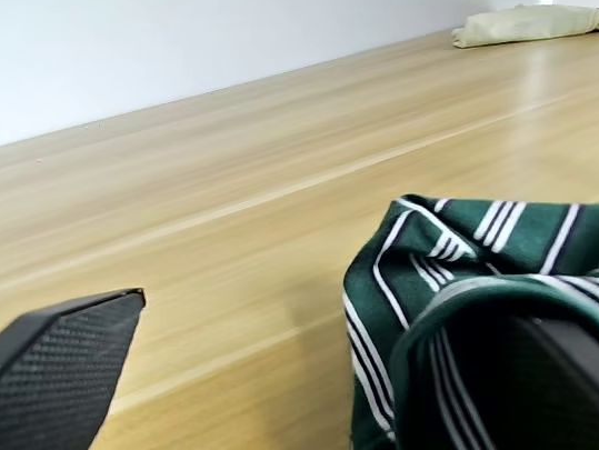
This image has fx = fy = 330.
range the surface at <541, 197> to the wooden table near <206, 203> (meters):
0.230
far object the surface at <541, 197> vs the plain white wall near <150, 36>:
plain white wall near <150, 36>
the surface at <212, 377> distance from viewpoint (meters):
0.136
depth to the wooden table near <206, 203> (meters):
0.271
